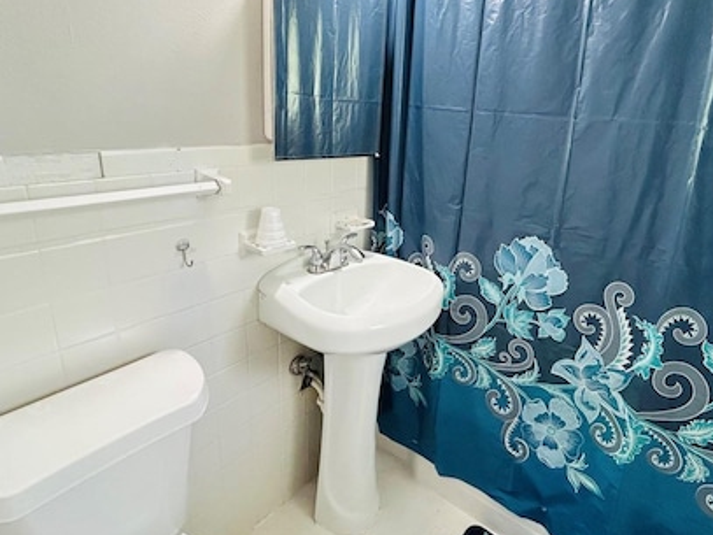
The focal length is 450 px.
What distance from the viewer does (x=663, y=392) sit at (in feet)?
3.45

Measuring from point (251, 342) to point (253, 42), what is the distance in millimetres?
795

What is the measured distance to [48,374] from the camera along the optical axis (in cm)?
97

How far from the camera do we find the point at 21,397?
3.09 feet

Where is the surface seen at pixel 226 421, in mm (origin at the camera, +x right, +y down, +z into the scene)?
(-355, 434, 1347)

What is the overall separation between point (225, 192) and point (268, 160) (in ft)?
0.53

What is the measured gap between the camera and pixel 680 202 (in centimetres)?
95

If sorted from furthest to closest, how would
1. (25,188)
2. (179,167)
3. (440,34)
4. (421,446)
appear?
(421,446) → (440,34) → (179,167) → (25,188)

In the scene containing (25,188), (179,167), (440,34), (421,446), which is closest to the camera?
(25,188)

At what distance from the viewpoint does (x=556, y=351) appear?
123 centimetres

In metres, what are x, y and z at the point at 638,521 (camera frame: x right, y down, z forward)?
(0.77, 0.69, 1.16)

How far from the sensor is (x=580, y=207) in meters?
1.10

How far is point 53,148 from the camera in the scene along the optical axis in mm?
886

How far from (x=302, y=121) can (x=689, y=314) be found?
3.56 ft

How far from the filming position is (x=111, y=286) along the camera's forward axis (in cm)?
101

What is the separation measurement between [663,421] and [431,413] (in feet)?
2.41

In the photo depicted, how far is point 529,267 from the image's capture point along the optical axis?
48.6 inches

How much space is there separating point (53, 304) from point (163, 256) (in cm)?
22

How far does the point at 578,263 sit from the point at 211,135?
983 millimetres

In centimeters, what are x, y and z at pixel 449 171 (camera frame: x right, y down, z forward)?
(30, -30, 134)

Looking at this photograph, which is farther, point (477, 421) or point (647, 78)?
point (477, 421)

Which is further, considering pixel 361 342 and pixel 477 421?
pixel 477 421

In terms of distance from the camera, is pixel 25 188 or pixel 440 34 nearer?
pixel 25 188
